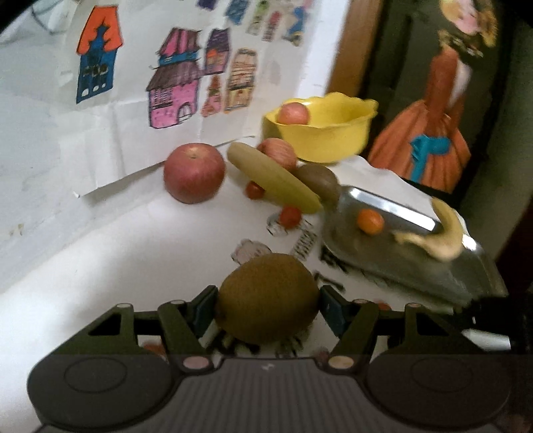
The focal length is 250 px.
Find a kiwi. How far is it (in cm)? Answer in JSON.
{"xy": [267, 301], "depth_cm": 12.6}
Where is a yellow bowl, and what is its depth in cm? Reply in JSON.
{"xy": [335, 134], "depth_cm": 37.7}
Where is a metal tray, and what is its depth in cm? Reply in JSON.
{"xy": [470, 277], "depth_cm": 26.0}
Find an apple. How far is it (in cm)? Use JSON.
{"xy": [195, 169], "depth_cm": 23.2}
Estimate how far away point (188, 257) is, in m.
0.20
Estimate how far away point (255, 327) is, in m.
0.13
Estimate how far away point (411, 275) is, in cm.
24.2
